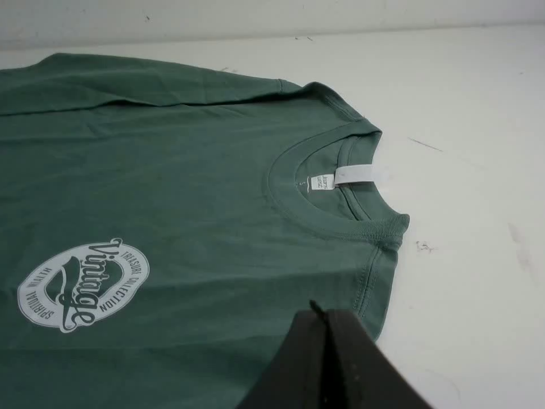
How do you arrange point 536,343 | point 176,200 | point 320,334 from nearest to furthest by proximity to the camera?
1. point 320,334
2. point 536,343
3. point 176,200

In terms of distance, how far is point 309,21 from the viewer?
2.778 feet

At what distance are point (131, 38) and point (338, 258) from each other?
1.960 feet

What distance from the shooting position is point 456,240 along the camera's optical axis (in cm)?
41.4

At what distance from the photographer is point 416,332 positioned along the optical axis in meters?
0.34

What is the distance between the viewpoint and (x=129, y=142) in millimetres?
562

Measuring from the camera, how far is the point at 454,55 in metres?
0.76

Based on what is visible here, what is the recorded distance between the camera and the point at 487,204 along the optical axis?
0.45 metres

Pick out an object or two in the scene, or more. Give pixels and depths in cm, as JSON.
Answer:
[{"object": "collar", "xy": [327, 224], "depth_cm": 43.4}, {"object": "round logo", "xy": [84, 284], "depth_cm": 37.6}]

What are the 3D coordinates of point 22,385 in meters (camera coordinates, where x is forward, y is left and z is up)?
(0.308, 0.144, -0.105)

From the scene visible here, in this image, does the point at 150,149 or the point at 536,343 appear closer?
the point at 536,343

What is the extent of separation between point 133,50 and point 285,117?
33.9 cm

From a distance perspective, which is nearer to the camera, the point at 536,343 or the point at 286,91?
the point at 536,343

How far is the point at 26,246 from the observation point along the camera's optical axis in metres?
0.42

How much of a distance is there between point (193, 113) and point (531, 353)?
0.45 m

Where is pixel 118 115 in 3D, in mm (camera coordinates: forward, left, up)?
(617, 178, 104)

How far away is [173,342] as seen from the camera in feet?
1.06

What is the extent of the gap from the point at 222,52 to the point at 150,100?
20.5 centimetres
